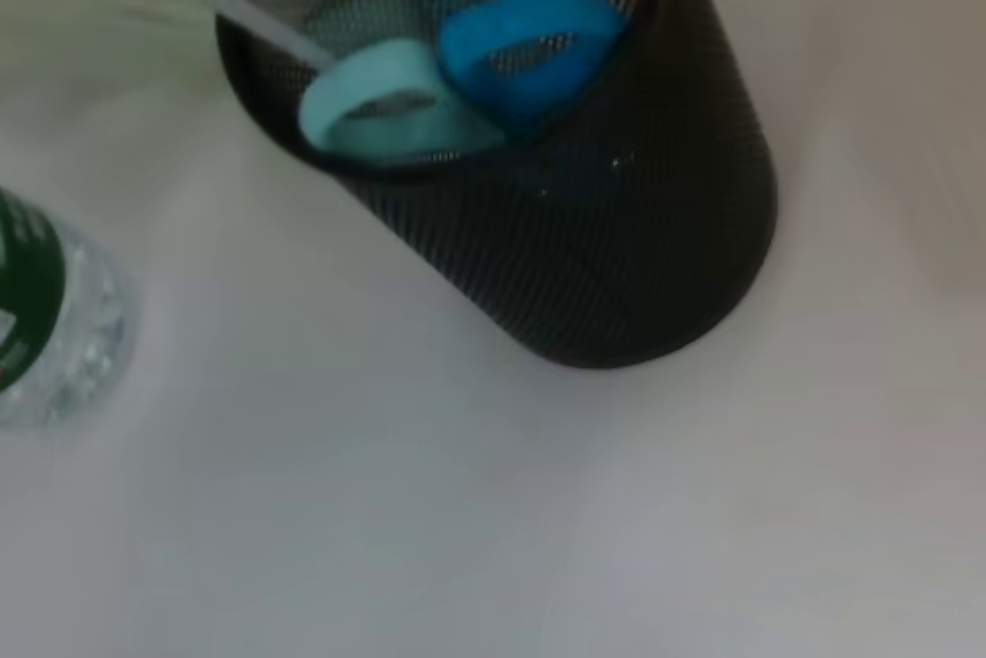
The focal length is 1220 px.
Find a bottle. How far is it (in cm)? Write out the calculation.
Location: (51, 312)
Opposite edges: (52, 217), (52, 422)
Span in the image = 422 − 217 = 205 px
Actual span ≈ 5.3 cm
Depth = focal length × actual span ÷ span in the image = 1220 × 5.3 ÷ 205 = 31.5 cm
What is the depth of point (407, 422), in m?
0.30
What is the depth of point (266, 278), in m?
0.32
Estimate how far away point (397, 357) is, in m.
0.31
